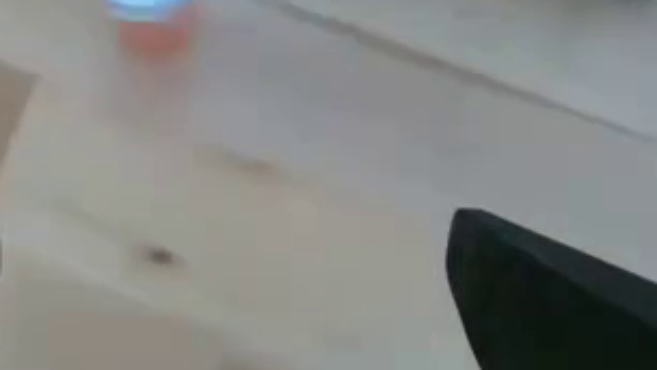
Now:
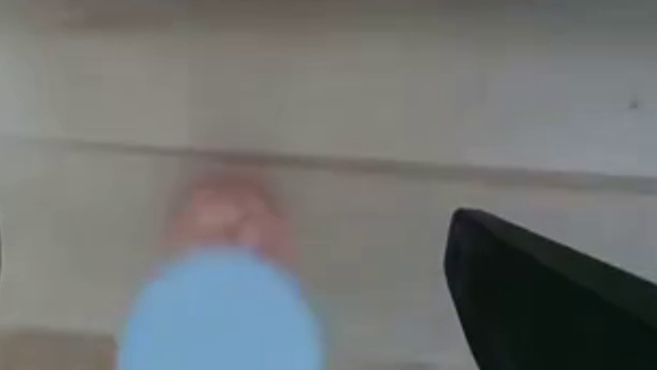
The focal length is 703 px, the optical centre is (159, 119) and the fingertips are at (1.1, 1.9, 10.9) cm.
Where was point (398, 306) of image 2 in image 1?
[266, 113]
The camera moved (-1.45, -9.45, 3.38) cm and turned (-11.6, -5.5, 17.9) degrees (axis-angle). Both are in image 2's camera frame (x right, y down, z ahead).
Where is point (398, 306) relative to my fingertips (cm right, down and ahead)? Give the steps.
In image 1: (266, 113)
Lens distortion: small
With the camera's turn undone = (266, 113) rotated by (11.6, 5.5, -17.9) degrees = (309, -76)
Disparity in y = -76 - 306 = -382 px
Pixels from centre = -76 - 119 = -195 px
Depth = (focal length × move down - pixels from centre × move ahead) / disparity = (703 × (-9.45) - (-195) × 3.38) / (-382) = (-6643.35 - (-659.1)) / (-382) = -5984.25 / (-382) = 15.7 cm
Right of the camera = (x - centre x) × depth / focal length = (398 - 159) × 15.7 / 703 = 5.3 cm
Down from the camera = (y - centre y) × depth / focal length = (306 - 119) × 15.7 / 703 = 4.2 cm
From the fingertips = (right, down, depth) - fingertips = (5.3, 4.2, 15.7) - (1.1, 1.9, 10.9) = (4.2, 2.3, 4.8) cm
Would closing now pinch that exact spot? no
